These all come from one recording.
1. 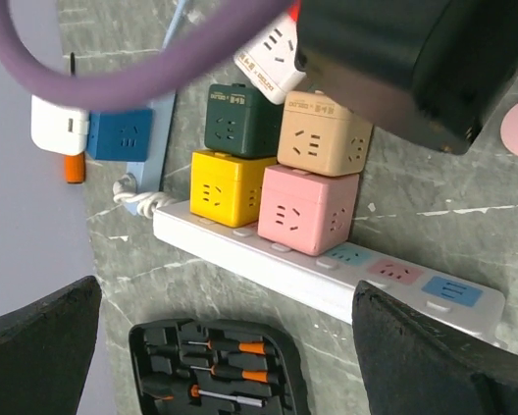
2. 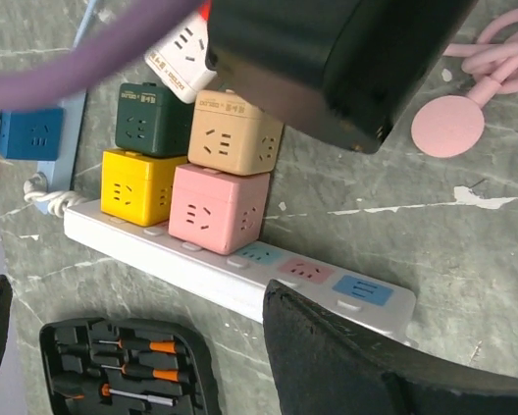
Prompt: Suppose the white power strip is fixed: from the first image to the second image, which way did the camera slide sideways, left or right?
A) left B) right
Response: B

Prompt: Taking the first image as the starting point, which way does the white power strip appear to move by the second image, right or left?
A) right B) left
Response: B

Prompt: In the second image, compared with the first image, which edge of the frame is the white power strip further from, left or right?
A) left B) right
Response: B

